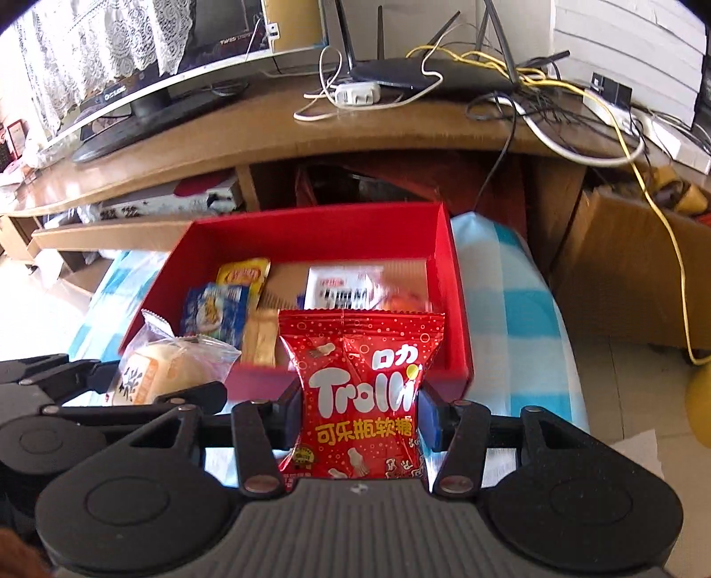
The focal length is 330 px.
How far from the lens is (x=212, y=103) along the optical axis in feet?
1.537

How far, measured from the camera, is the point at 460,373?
19.5 cm

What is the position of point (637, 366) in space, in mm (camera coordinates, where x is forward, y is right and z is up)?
(493, 576, -119)

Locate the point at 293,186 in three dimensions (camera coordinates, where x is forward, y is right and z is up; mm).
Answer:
(430, -89, 168)

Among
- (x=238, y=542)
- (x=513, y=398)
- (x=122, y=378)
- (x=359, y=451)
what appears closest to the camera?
(x=238, y=542)

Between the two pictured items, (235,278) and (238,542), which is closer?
(238,542)

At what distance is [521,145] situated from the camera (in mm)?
279

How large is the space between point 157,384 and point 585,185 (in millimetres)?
491

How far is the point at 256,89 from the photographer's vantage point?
20.46 inches

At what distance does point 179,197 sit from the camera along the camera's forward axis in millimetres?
399

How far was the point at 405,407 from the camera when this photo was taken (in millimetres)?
128

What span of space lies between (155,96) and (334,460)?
0.811m

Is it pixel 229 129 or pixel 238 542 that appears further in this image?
pixel 229 129

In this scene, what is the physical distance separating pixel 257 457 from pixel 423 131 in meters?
0.317

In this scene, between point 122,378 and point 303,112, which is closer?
point 122,378

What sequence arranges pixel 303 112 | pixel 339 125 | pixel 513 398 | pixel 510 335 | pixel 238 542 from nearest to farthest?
pixel 238 542 → pixel 513 398 → pixel 510 335 → pixel 339 125 → pixel 303 112

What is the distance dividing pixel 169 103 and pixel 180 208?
0.394 meters

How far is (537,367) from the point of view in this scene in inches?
10.10

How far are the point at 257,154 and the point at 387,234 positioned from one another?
16.3 centimetres

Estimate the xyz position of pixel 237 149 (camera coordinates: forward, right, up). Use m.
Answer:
(0.312, -0.131, 0.172)

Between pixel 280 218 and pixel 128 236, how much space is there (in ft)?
0.967

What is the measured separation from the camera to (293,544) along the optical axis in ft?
0.135

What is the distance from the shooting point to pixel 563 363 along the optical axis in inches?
9.96
